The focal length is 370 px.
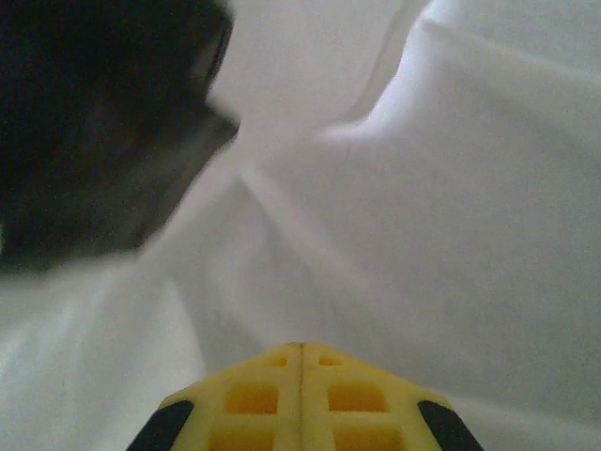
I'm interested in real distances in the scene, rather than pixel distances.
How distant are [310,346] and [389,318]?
0.202 feet

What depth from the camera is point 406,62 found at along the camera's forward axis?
0.171 meters

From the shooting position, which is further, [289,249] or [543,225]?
[289,249]

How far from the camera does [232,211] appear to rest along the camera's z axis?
180 mm

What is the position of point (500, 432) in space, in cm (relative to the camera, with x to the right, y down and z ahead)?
(6.3, 6.8, 11.8)

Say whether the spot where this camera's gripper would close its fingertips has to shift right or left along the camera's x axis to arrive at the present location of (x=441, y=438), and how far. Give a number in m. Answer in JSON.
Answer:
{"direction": "right", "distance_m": 0.020}

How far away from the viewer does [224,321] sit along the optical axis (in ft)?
0.538

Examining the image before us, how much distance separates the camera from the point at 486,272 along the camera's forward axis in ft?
0.437

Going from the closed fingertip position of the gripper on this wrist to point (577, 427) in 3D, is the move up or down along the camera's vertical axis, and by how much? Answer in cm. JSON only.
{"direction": "down", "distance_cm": 2.8}

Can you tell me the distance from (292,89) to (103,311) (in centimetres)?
15.1

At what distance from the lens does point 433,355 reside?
131 millimetres

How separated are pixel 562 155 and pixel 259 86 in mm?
144

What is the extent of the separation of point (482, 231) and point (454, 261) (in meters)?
0.015

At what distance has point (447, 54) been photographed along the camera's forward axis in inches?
6.48

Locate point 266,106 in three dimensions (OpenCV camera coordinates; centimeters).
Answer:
(-2.0, -6.1, 19.2)

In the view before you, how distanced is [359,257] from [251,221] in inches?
2.18

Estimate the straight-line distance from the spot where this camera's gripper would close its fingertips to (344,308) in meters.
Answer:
0.056

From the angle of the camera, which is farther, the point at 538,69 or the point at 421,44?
the point at 421,44

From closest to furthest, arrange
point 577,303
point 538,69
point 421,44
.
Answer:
point 577,303 → point 538,69 → point 421,44

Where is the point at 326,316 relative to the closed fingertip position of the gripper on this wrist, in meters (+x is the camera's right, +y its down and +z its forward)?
(0.009, 0.003, 0.055)

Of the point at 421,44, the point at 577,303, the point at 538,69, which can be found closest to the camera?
the point at 577,303

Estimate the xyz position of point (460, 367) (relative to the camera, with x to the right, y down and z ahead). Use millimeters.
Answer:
(54, 51, 127)

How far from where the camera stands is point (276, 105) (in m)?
0.190

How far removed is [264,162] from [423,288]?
9.5 cm

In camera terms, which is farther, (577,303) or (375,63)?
(375,63)

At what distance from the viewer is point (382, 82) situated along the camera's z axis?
0.172 m

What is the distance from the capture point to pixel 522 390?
11.9 cm
